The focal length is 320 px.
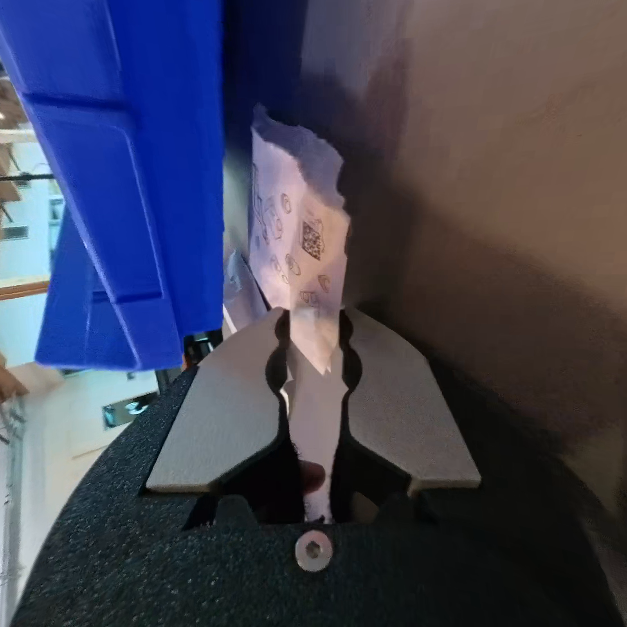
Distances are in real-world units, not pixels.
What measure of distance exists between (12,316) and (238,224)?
21.733ft

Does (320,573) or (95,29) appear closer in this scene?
(320,573)

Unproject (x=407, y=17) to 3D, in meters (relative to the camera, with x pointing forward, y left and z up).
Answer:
(0.087, -0.025, 0.076)

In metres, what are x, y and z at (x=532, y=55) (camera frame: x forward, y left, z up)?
(0.064, -0.042, 0.049)

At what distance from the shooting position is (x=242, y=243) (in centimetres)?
26.7

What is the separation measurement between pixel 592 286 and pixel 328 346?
8.7 centimetres

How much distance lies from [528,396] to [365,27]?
115 mm

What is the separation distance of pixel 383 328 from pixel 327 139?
0.079 m

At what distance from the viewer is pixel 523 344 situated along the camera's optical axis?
0.077 m

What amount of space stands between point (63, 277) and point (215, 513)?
221 millimetres

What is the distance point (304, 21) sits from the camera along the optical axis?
12.7cm

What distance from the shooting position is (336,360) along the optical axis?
0.560ft

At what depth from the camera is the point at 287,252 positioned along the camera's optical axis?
5.18 inches

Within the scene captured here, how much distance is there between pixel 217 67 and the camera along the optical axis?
0.096 meters

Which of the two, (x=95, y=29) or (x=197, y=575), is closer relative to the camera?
(x=197, y=575)

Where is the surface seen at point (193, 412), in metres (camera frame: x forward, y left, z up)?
(0.078, 0.030, -0.025)

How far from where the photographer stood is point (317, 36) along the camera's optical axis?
0.122 m

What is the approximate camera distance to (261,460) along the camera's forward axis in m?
0.066

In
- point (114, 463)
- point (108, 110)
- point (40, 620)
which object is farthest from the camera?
point (108, 110)

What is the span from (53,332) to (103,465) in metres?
0.156

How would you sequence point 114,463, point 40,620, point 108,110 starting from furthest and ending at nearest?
point 108,110, point 114,463, point 40,620

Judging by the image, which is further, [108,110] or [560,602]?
[108,110]

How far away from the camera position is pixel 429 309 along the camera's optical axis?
0.334 ft
